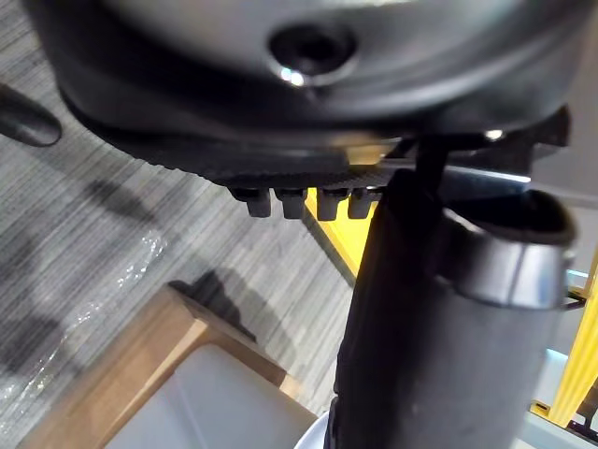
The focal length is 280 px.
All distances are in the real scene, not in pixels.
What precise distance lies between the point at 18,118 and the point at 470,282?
2.166 feet

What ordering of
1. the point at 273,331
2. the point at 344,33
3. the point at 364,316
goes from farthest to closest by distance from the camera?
the point at 273,331 > the point at 364,316 > the point at 344,33

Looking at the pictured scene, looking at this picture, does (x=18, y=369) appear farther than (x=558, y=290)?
Yes

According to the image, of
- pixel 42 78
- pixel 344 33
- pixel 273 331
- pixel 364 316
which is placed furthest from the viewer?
pixel 273 331

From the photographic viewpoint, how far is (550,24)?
0.116ft

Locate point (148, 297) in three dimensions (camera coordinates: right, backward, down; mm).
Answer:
(-371, -636, 134)

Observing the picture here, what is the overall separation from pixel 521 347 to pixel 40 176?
0.691 metres

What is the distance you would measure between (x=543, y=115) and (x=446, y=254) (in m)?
0.029

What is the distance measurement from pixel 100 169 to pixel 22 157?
0.112 m

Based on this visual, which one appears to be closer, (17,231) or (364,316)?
(364,316)

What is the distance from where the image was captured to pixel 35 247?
0.500m

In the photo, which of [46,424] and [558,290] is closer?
[558,290]

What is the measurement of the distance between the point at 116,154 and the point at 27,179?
145mm

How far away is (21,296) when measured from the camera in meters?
0.495

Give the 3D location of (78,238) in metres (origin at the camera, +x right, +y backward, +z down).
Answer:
(-0.448, -0.537, -0.001)

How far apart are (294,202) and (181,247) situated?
1.951 feet

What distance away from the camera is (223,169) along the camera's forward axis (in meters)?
0.067

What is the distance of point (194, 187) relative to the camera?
64.9 centimetres

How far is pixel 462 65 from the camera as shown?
3.9 cm

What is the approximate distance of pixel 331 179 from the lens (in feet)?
0.297

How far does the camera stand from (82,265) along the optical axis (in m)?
0.547

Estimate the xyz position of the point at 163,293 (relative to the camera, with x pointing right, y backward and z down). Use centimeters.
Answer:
(-32.2, -61.1, 11.8)

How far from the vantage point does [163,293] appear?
0.613 m
